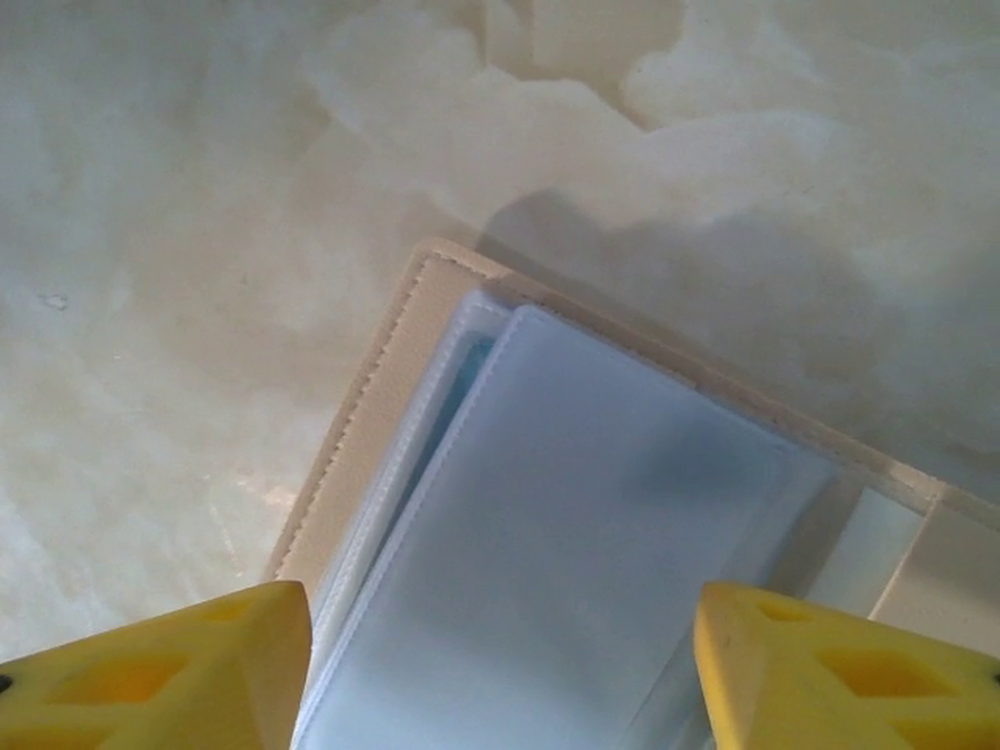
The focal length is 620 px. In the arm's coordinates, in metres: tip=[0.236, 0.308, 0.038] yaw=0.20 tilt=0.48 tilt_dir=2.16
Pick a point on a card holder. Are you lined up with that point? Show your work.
Card holder: at (578, 532)
Spot straight below the gripper: (522, 578)
Error right in the image ≈ 0.011 m
Error up in the image ≈ 0.008 m
Image right, in the arm's axes = (cos(yaw), sin(yaw)) = (cos(0.20), sin(0.20)) = (0.980, 0.199)
Image up, in the arm's axes = (-sin(yaw), cos(yaw)) = (-0.199, 0.980)
Move = error right · image right + error up · image up = 0.011 · (0.980, 0.199) + 0.008 · (-0.199, 0.980) = (0.009, 0.010) m
Goal = tip + move = (0.236, 0.308) + (0.009, 0.010) = (0.245, 0.318) m
Length of the move = √(0.009² + 0.010²) = 0.013 m
Lined up (within 0.02 m)? 0.013 < 0.02, so yes
